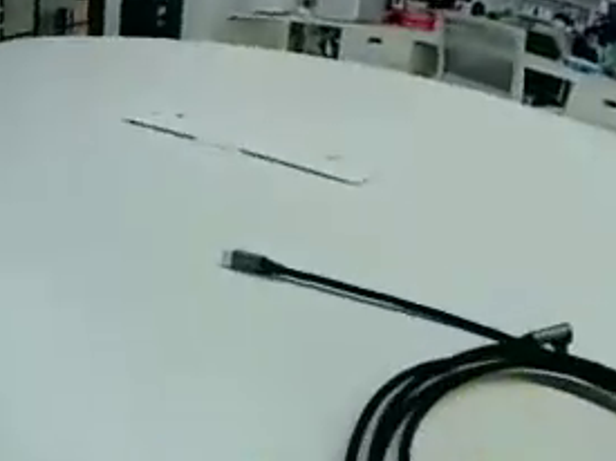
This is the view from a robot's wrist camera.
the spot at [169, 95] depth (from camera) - 64 centimeters
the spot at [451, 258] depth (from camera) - 29 centimeters
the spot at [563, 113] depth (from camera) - 191 centimeters
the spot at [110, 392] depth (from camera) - 18 centimeters
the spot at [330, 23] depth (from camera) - 236 centimeters
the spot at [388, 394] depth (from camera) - 19 centimeters
